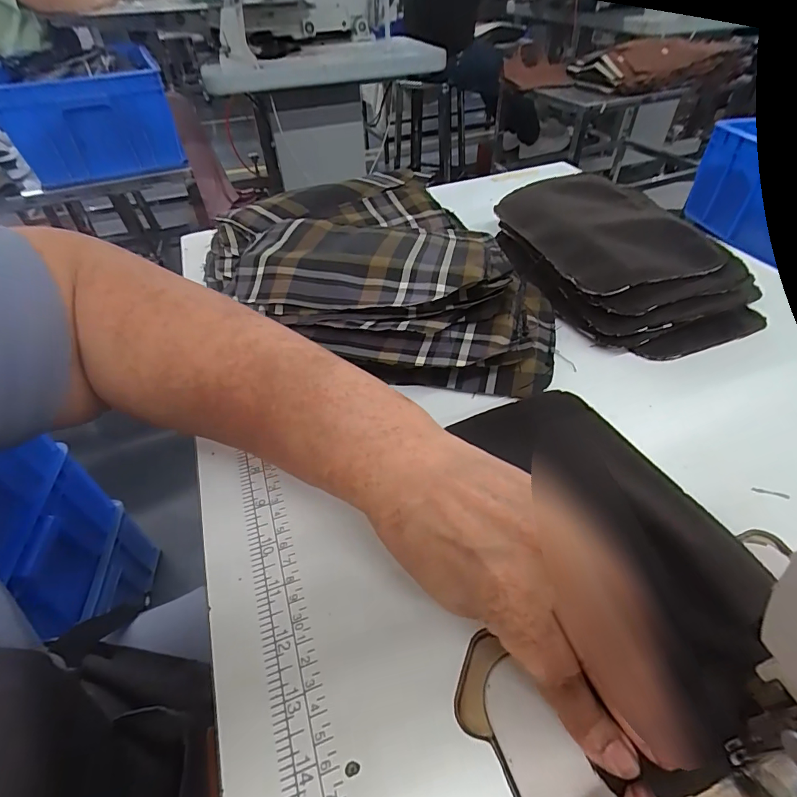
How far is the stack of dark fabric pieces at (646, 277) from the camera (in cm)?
38.6
